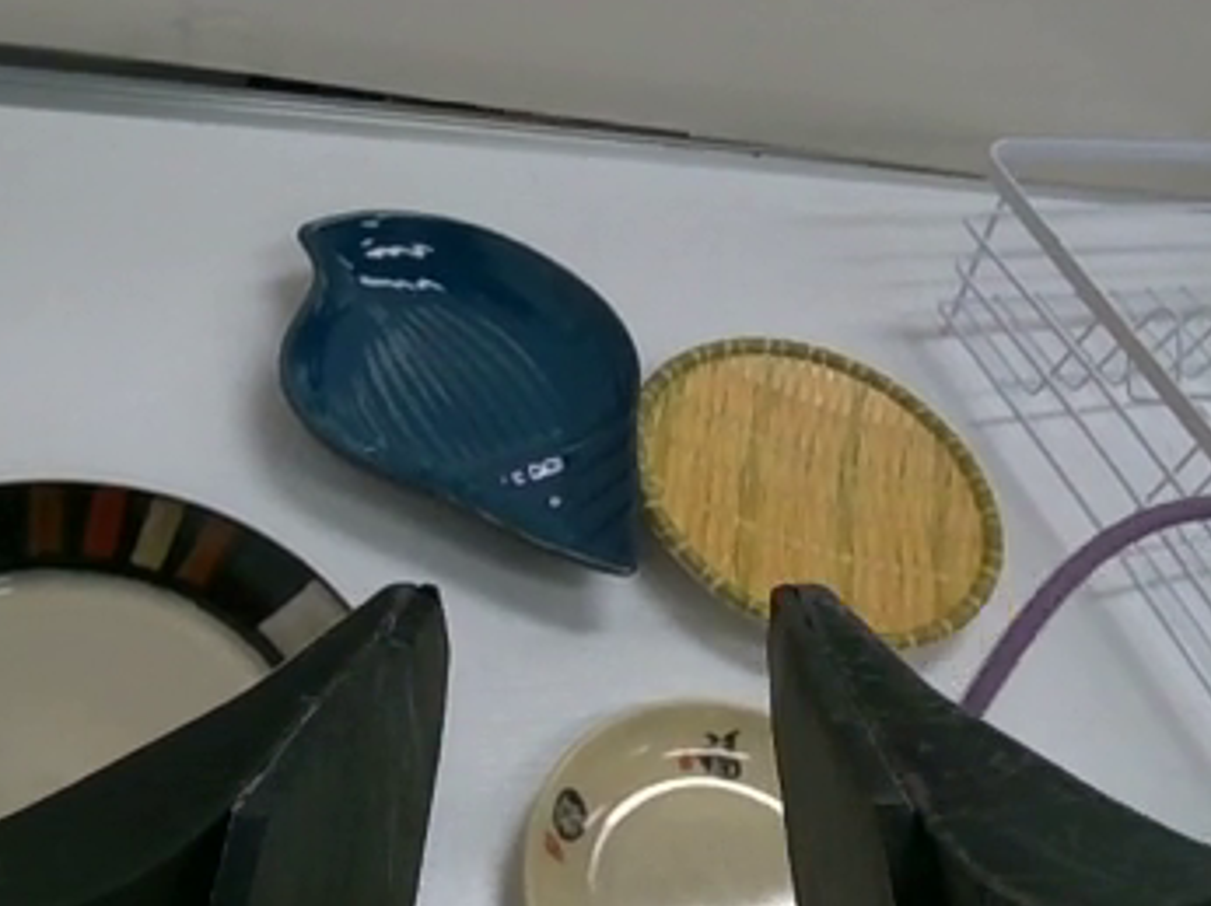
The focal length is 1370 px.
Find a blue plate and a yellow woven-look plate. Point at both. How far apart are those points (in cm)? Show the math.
Blue plate: at (446, 358), depth ≈ 59.6 cm
Yellow woven-look plate: at (796, 470), depth ≈ 63.2 cm
Difference across the image ≈ 16.3 cm
Depth difference = 63.2 − 59.6 = 3.6 cm
Total distance = √(difference across the image² + depth difference²) = √(16.3² + 3.6²) = 16.7 cm
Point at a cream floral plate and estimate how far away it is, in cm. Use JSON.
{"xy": [656, 872], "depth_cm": 47.7}
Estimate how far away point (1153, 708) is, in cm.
61.1
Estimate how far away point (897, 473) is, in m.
0.65
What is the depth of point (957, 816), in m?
0.08
